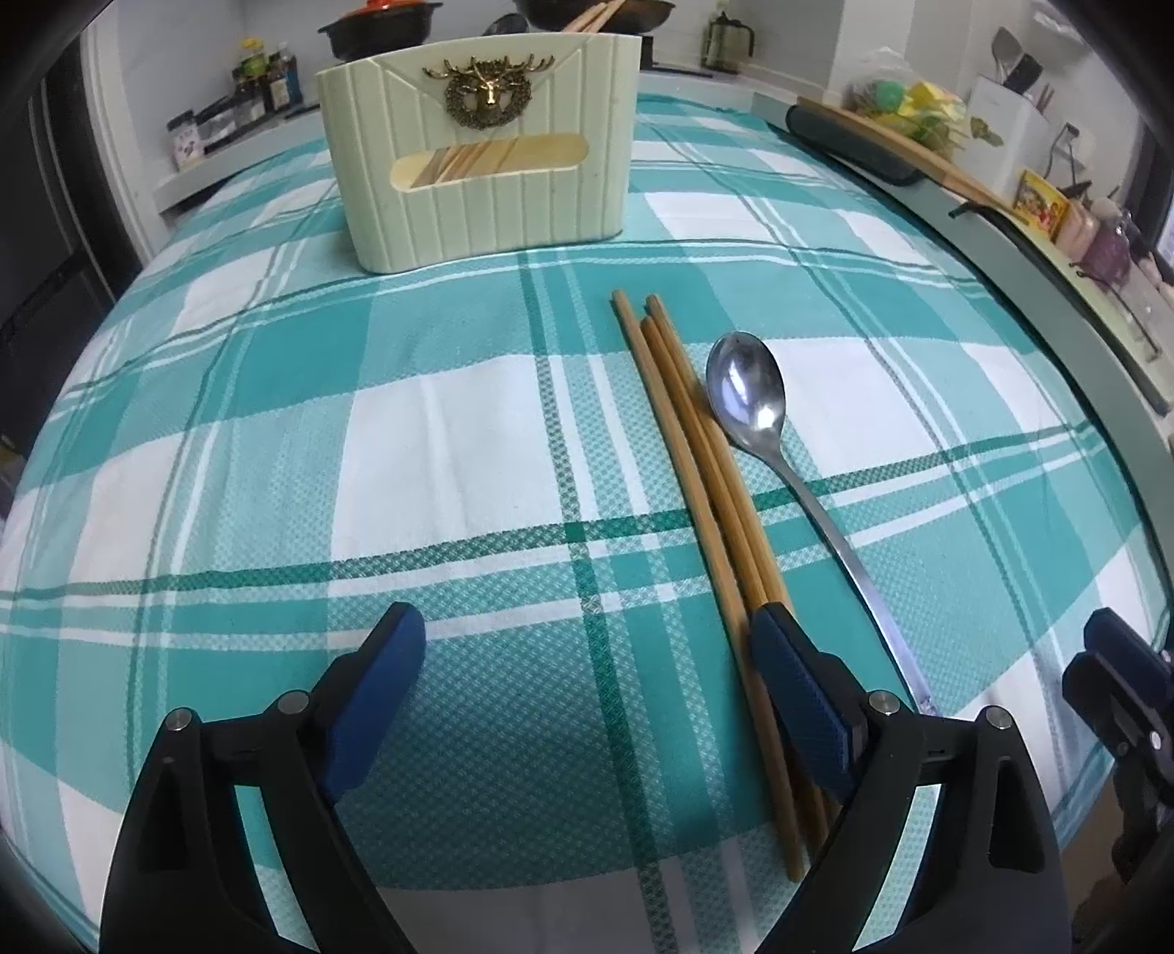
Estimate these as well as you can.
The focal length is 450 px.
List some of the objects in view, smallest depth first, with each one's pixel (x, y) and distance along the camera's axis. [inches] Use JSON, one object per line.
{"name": "wooden chopstick", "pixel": [731, 609], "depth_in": 4.7}
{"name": "wooden chopstick", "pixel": [753, 556], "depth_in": 5.0}
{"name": "metal spoon", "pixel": [745, 390], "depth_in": 5.7}
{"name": "wooden chopstick", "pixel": [452, 164], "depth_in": 6.7}

